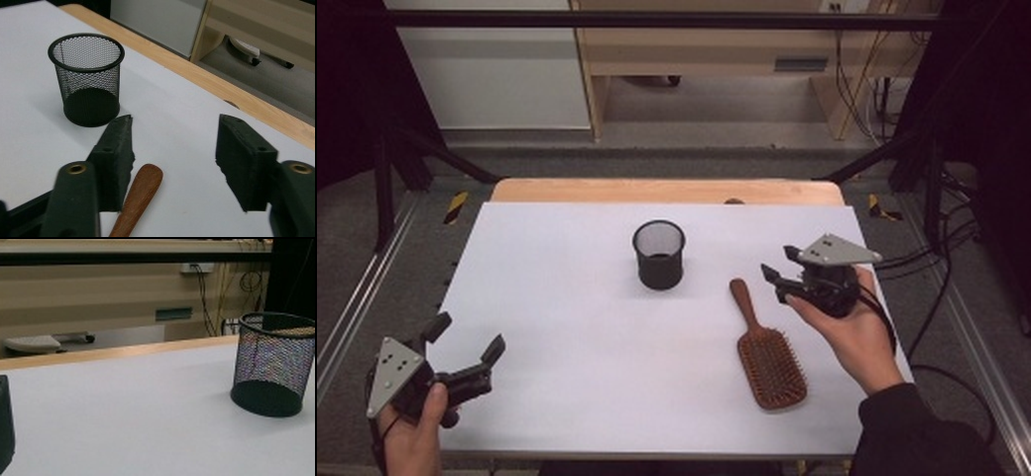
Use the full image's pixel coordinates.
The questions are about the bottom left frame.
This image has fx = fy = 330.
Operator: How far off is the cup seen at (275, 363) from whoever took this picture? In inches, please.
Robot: About 13.9 in.
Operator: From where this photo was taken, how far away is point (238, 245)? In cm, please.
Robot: Looks like 171.2 cm.
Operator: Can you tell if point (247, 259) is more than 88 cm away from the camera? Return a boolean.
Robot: true
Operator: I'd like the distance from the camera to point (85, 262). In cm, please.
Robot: The depth is 114.5 cm.
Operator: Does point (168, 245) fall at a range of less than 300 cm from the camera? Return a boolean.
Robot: true
